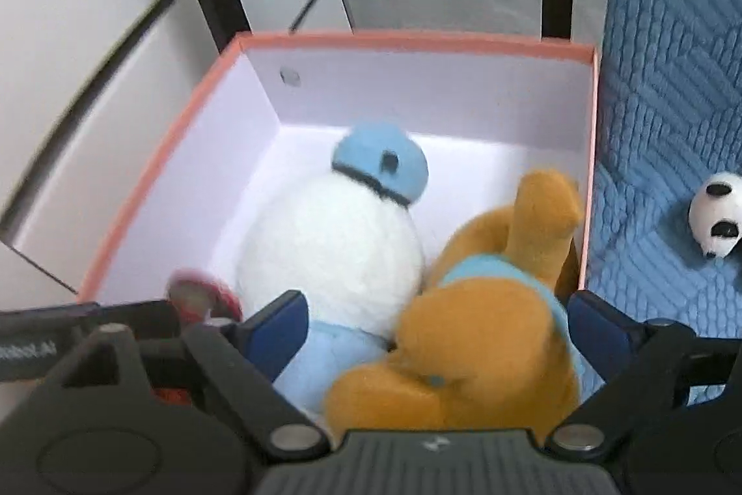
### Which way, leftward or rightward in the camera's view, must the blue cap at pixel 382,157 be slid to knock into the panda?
rightward

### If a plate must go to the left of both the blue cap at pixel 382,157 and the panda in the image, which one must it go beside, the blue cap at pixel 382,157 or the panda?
the blue cap

